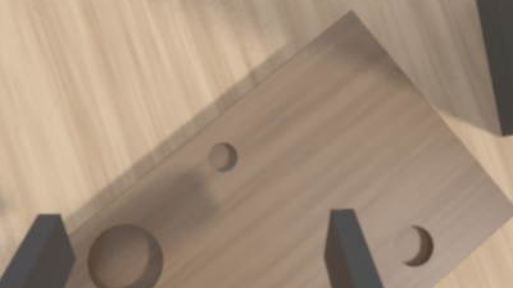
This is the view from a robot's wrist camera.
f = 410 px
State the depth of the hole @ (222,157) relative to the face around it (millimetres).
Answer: 4 millimeters
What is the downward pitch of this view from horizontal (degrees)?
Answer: 80 deg
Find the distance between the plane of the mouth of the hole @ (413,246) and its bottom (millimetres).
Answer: 4 millimeters
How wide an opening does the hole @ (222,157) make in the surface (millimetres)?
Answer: 11 millimeters
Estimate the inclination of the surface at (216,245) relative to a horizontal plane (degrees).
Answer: 0 deg
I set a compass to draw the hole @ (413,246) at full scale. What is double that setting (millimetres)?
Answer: 15 millimeters
